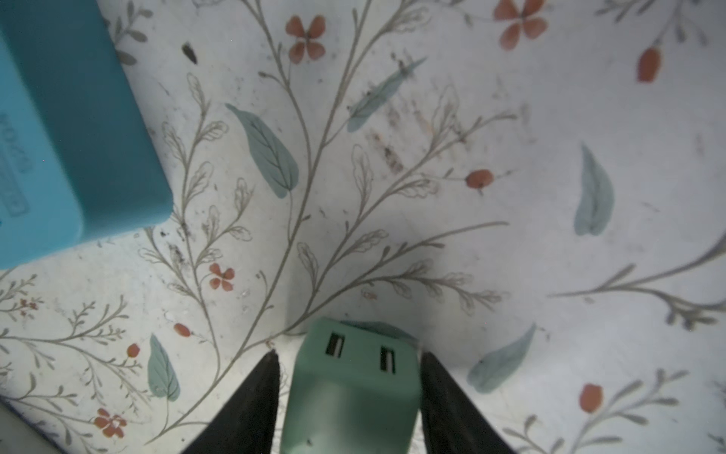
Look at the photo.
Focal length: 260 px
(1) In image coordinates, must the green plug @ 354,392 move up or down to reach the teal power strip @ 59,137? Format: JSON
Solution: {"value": "up"}
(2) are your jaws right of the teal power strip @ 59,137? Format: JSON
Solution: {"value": true}
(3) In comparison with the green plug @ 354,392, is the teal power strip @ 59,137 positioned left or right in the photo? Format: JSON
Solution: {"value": "left"}
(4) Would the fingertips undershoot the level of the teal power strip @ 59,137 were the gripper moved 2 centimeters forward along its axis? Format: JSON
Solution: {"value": false}
